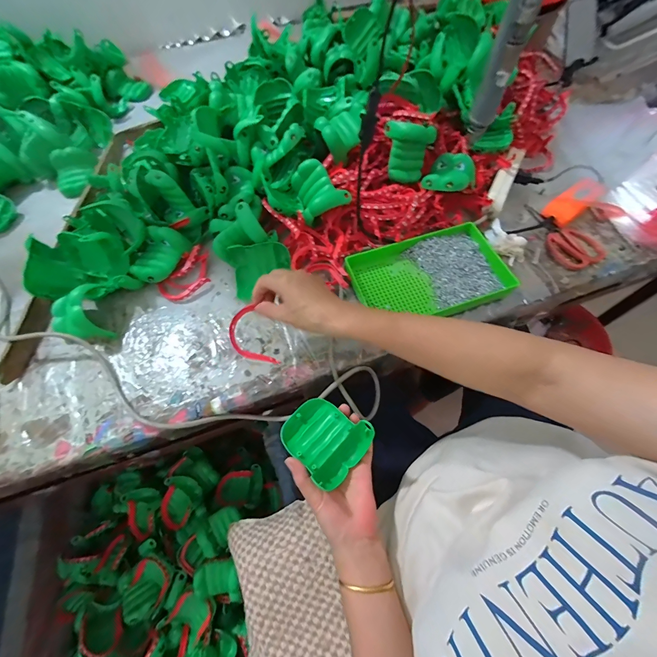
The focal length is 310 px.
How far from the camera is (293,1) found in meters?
1.092

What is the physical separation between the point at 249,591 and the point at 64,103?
1034mm

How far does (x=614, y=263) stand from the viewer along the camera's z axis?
0.556 m

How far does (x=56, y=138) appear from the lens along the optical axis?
657 mm

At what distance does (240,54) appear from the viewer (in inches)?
42.81

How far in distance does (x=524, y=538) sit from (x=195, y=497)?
2.235 feet

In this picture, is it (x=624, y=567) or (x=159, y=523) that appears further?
(x=159, y=523)

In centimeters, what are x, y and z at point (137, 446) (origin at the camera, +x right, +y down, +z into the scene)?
(-28.0, 17.3, 46.0)

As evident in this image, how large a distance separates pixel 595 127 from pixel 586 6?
244 mm

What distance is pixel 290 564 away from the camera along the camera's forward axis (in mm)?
498

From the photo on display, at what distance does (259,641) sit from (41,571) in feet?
1.898

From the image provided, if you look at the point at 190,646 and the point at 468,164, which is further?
the point at 190,646

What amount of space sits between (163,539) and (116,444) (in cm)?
38.7

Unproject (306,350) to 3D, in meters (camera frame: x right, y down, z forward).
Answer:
(-0.035, 0.035, 0.497)

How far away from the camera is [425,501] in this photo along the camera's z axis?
0.382 meters

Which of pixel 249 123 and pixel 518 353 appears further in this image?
pixel 249 123

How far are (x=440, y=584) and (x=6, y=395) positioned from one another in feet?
2.000

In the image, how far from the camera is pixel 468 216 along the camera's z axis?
0.618m

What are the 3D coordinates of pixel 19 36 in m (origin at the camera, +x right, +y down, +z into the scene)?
(-0.697, -0.660, 0.710)

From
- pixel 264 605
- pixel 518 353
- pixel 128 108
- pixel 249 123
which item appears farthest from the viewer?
pixel 128 108

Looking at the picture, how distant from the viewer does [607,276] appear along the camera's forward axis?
0.554 meters

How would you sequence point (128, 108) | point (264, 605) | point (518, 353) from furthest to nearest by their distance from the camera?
1. point (128, 108)
2. point (264, 605)
3. point (518, 353)

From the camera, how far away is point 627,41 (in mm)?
1248
